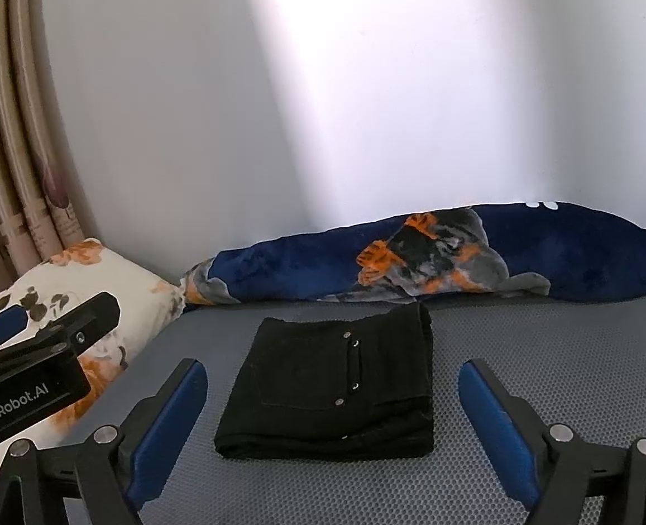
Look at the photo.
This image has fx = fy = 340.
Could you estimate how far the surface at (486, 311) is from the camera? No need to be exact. 44 centimetres
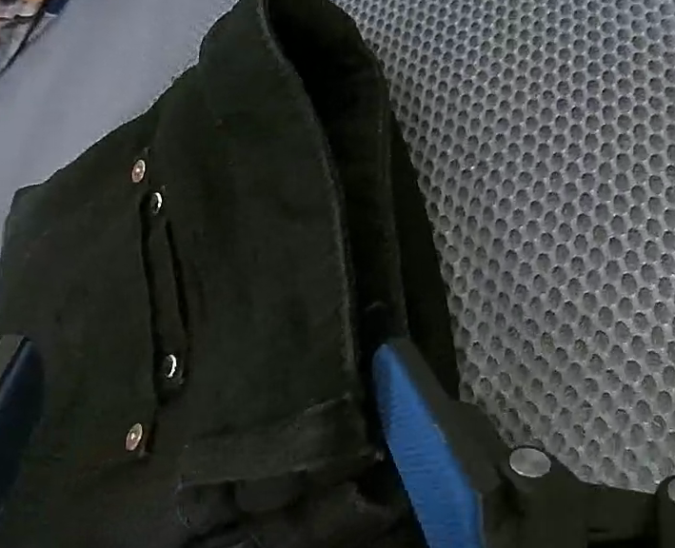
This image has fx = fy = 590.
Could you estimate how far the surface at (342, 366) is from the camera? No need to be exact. 12 centimetres
